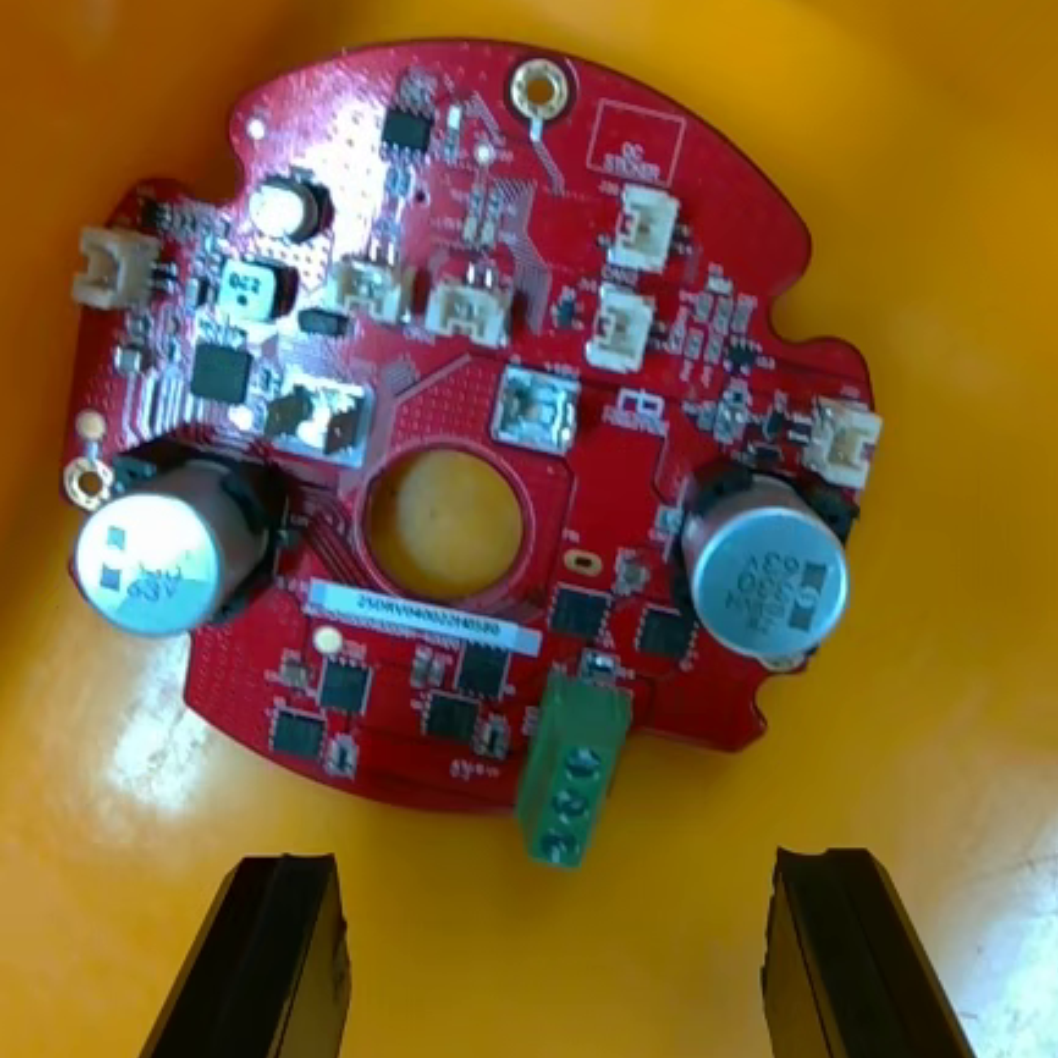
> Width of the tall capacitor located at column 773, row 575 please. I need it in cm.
1.8 cm
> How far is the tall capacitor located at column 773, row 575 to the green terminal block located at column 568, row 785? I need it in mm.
32 mm
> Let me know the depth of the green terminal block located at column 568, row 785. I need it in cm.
10.3 cm
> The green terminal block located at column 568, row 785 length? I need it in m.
0.020 m
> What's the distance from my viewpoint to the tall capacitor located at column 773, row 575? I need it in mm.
94 mm
